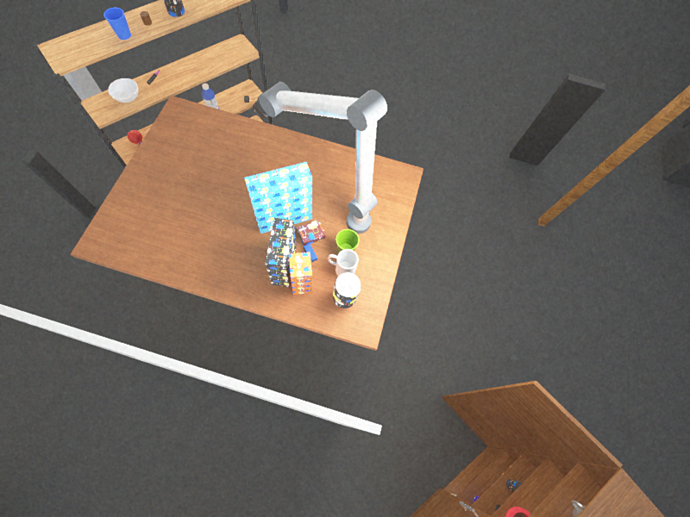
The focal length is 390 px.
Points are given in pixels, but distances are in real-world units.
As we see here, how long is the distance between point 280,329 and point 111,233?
107.1 cm

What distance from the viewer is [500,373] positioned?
7.336ft

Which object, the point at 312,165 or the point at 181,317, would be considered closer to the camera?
the point at 312,165

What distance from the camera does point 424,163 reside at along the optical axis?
2.761 meters

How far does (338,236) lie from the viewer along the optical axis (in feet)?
4.599

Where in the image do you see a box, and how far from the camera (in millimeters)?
(280,252), 1218 millimeters

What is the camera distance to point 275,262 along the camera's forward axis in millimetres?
1204

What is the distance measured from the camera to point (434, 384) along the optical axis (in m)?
2.184

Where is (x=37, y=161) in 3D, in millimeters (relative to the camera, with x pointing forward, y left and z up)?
(1930, 1534, 484)

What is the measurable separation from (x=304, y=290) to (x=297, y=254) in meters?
0.172

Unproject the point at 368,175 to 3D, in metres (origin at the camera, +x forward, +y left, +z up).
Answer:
(1.204, -0.074, 0.259)

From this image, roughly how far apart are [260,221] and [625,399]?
90.76 inches

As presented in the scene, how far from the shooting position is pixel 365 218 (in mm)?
1438

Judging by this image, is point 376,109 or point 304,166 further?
point 304,166

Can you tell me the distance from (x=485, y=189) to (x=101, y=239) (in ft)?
7.612

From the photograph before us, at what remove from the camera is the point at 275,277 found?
1.320 m

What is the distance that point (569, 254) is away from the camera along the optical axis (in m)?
2.568

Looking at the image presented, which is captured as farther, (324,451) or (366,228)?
(324,451)

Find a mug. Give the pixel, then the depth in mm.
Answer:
[346,261], 1450 mm
